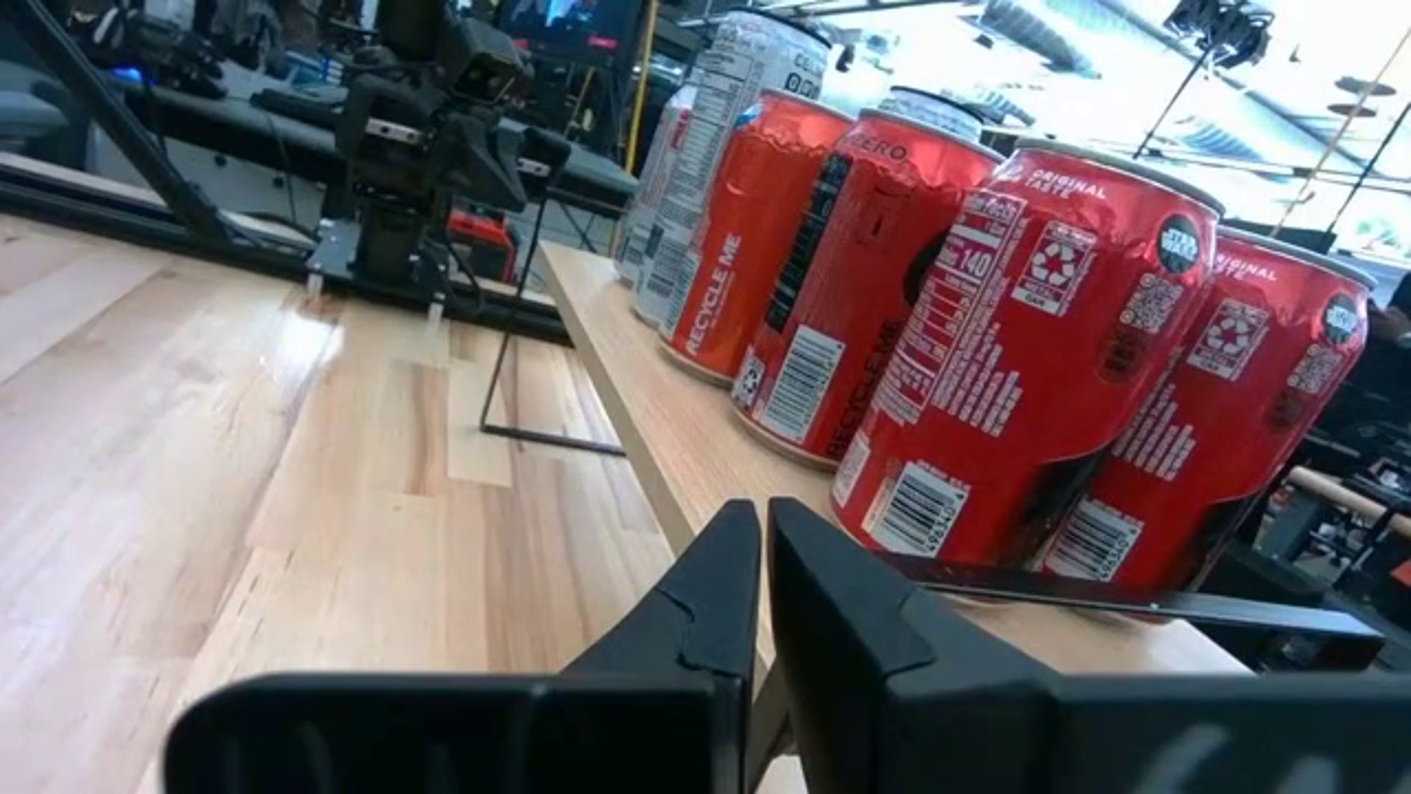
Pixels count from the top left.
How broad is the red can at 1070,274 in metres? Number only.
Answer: 0.062
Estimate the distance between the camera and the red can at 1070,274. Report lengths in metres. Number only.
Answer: 0.173
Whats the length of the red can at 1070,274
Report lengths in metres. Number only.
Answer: 0.114
